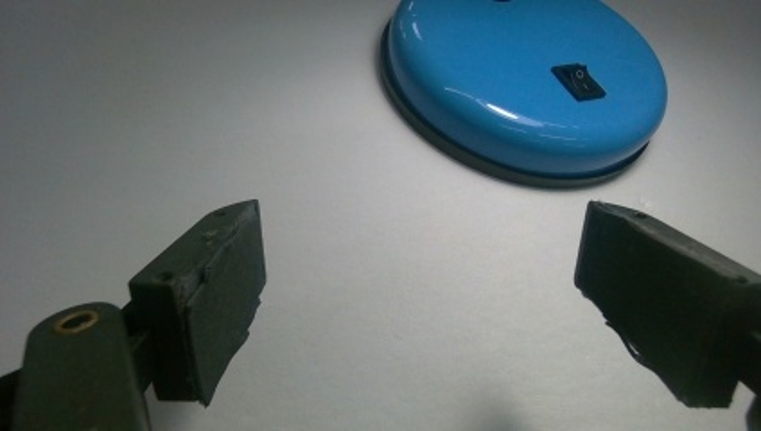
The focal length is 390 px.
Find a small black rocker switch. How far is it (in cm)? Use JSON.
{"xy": [580, 81], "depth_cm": 16.9}
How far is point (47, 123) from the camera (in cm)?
14.9
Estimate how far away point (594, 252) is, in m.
0.086
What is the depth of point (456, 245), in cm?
14.6
